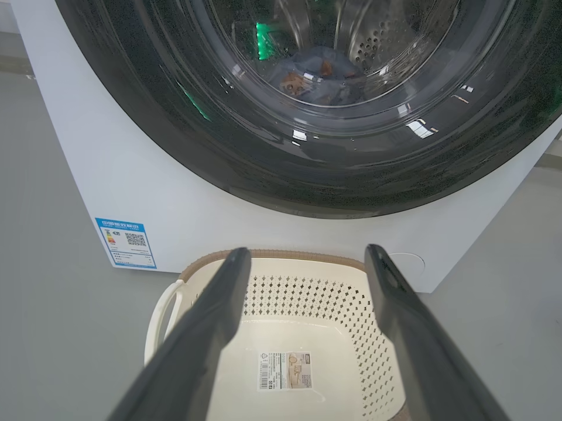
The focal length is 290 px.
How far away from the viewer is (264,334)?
45.6 centimetres

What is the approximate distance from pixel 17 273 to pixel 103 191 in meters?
0.25

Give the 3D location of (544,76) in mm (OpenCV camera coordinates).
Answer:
(241, -123, 225)

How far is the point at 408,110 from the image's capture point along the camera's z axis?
1.008 feet

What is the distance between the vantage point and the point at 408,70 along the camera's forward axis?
30.0 cm

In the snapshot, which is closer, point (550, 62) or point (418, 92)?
point (550, 62)

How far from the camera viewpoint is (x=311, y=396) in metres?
0.39

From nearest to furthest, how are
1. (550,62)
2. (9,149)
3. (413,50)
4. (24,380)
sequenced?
1. (550,62)
2. (413,50)
3. (24,380)
4. (9,149)

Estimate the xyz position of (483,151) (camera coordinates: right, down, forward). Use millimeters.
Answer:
(212, -62, 272)

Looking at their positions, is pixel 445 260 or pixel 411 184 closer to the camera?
pixel 411 184

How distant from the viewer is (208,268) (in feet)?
1.29

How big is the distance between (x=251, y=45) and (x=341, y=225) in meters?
0.26

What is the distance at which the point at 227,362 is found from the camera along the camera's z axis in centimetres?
42.0

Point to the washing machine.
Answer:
[135, 187]

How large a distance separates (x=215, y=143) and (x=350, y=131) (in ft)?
0.49

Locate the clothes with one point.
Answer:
[311, 73]

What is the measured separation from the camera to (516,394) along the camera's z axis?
0.41 metres

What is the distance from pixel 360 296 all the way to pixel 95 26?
43.5 cm

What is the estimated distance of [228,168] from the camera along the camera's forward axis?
1.047 ft
